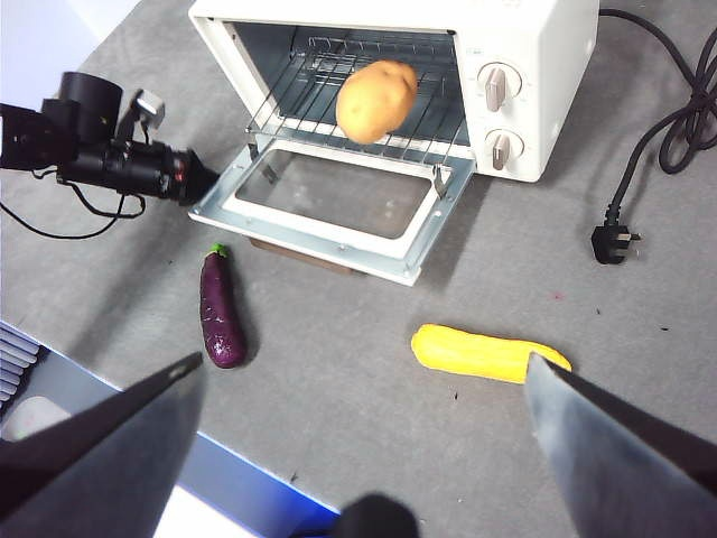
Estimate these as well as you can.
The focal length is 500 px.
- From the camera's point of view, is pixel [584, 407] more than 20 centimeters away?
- no
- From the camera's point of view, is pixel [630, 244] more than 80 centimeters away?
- no
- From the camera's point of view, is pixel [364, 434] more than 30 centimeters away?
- yes
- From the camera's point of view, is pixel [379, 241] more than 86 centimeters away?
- no
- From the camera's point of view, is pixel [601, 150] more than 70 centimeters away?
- no
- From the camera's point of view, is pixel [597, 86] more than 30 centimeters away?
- yes
